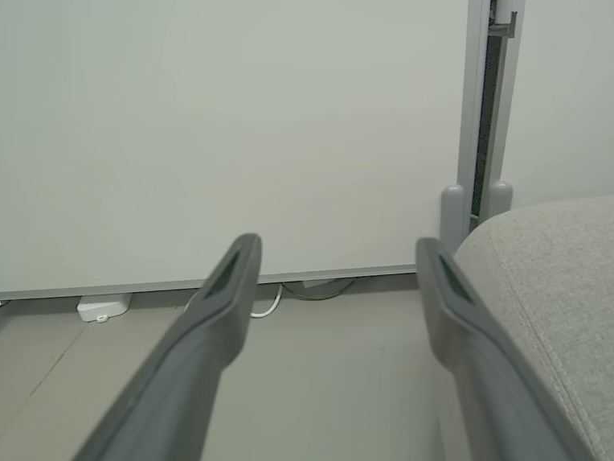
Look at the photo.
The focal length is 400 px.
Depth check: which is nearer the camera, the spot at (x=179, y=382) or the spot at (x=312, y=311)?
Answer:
the spot at (x=179, y=382)
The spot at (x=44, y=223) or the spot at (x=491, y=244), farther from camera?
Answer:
the spot at (x=44, y=223)
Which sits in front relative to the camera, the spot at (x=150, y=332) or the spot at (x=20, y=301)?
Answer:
the spot at (x=150, y=332)
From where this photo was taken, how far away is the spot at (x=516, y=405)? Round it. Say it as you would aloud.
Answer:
two inches
